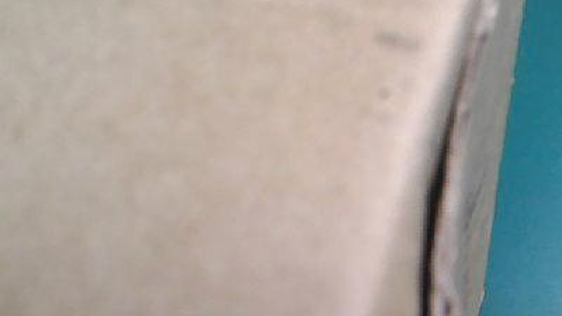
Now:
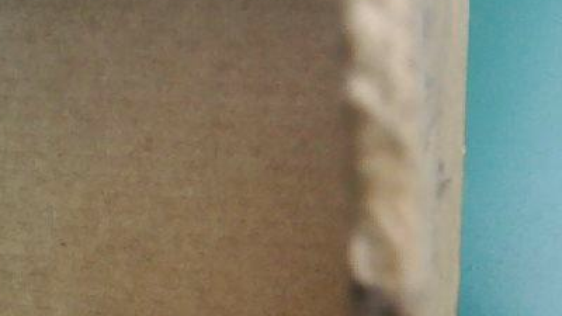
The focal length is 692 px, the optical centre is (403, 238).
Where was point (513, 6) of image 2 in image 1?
out of view
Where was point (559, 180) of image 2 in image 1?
out of view
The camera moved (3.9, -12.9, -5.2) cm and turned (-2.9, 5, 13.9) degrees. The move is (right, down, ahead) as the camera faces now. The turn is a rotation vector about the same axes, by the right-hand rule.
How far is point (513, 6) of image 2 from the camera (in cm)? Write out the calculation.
In image 1: out of view, so can't triangulate
Estimated depth ≈ 36.4 cm
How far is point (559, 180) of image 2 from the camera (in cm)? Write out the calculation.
In image 1: out of view, so can't triangulate
Estimated depth ≈ 33.2 cm
